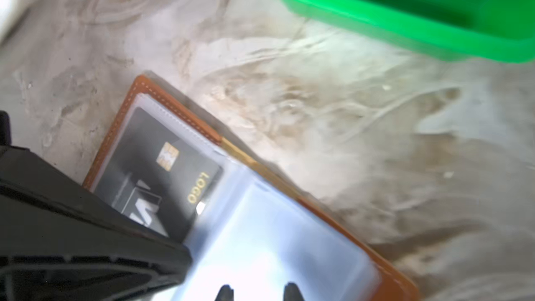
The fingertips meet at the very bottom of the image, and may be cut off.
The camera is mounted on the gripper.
The fingertips would draw level with the black VIP card after a forward move of 5.1 cm.
To line the gripper up with the green tray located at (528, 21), it needs to move 7.3 cm to the right.
The distance between the lens and the green tray is 7.7 cm.
In the camera picture, the jaws need to travel toward the green tray by going up.
The lateral move that lines the hand up with the black VIP card is 5.0 cm to the left.
